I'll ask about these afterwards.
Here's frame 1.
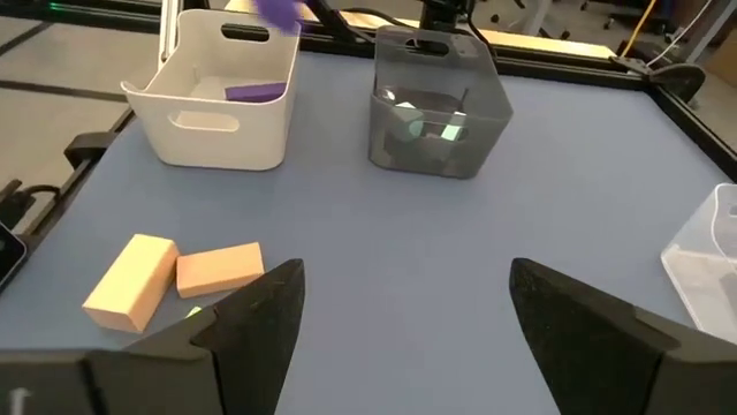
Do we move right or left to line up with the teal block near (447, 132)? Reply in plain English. Right.
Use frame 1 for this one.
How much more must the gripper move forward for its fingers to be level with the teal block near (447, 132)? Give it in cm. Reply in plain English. 26.0 cm.
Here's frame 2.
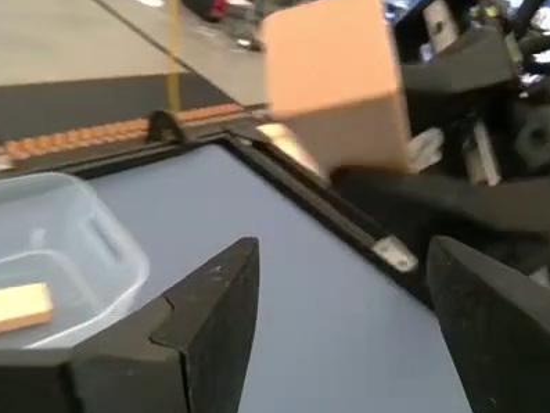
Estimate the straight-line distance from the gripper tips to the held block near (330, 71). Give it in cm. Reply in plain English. The fingertips are 4.6 cm from the held block near (330, 71).
